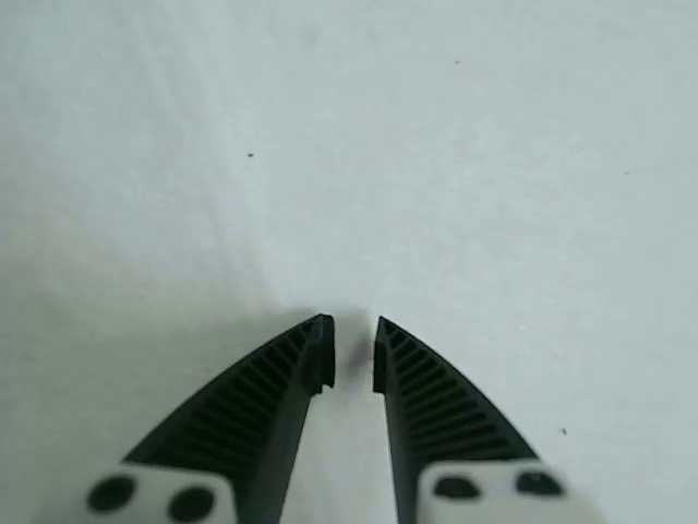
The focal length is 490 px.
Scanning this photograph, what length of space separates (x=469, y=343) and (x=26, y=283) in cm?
11.1

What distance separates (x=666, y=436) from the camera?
14.7cm

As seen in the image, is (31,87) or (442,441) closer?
(442,441)

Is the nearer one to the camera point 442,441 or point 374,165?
point 442,441

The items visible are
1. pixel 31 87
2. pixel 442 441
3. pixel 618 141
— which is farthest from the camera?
pixel 618 141

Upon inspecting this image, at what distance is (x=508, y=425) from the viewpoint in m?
0.091

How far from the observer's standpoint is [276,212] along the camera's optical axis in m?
0.123

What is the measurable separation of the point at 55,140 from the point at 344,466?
0.107 m

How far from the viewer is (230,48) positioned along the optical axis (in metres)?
0.118

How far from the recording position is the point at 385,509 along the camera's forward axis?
134mm

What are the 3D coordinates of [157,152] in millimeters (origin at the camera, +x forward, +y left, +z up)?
(117, 48, 26)

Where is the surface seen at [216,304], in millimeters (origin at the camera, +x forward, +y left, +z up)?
(122, 36, -10)

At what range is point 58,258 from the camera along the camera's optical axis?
0.379 feet

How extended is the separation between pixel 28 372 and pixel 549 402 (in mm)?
135

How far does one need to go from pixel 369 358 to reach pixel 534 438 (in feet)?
0.178

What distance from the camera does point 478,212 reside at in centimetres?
13.2

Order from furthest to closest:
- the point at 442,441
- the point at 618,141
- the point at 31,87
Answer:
the point at 618,141 → the point at 31,87 → the point at 442,441

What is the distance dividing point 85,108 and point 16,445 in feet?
0.269

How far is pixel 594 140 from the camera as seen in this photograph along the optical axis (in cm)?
13.5

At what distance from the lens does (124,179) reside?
11.6 cm

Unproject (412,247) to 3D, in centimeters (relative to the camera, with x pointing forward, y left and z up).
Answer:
(12.9, -1.4, 0.4)

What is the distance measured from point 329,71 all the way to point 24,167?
7.4 centimetres
